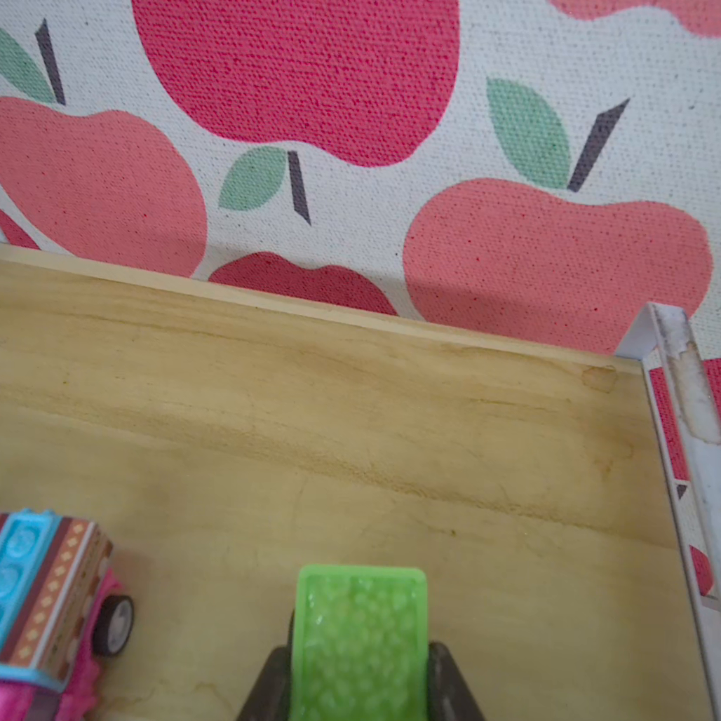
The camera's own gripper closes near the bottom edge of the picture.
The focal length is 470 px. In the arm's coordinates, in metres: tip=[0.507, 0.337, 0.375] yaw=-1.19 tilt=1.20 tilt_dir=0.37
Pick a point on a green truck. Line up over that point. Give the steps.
Green truck: at (357, 708)
Going straight down, the gripper lands at: (354, 674)
Error right in the picture ≈ 0.000 m
Error up in the picture ≈ -0.008 m
Picture right, in the arm's axes = (cos(yaw), sin(yaw)) = (cos(-1.19), sin(-1.19)) = (0.372, -0.928)
Picture up, in the arm's axes = (-sin(yaw), cos(yaw)) = (0.928, 0.372)
Move = error right × picture right + error up × picture up = 0.000 × (0.372, -0.928) + (-0.008) × (0.928, 0.372) = (-0.007, -0.003) m
Target = tip + move = (0.507, 0.337) + (-0.007, -0.003) = (0.500, 0.334) m
Length of the move = √((-0.007)² + (-0.003)²) = 0.008 m
Already lined up (within 0.02 m)? 0.008 < 0.02, so yes
